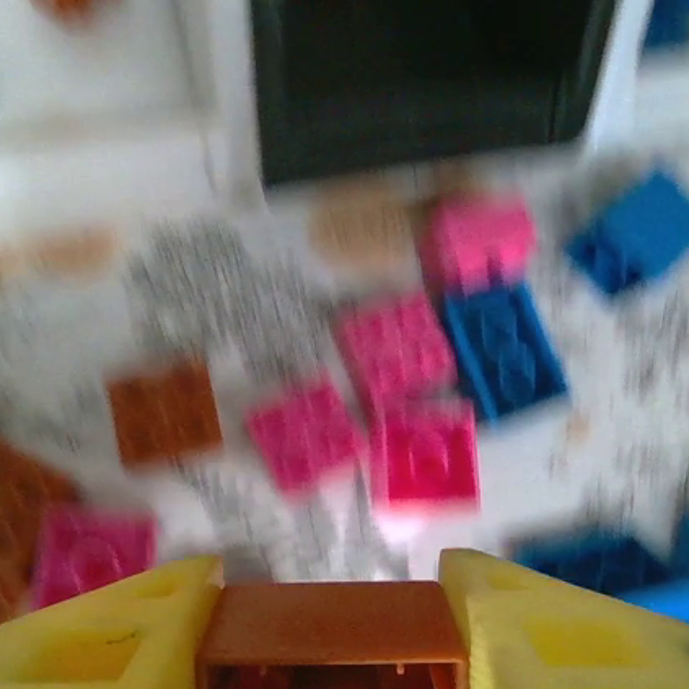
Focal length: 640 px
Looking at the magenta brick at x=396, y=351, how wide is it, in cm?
Roughly 3.6cm.
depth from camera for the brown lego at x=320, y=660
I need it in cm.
About 7.5cm from the camera.
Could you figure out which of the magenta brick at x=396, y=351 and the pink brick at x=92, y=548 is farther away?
That would be the magenta brick.
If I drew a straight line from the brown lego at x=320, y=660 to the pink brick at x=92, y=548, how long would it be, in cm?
roughly 13.0cm
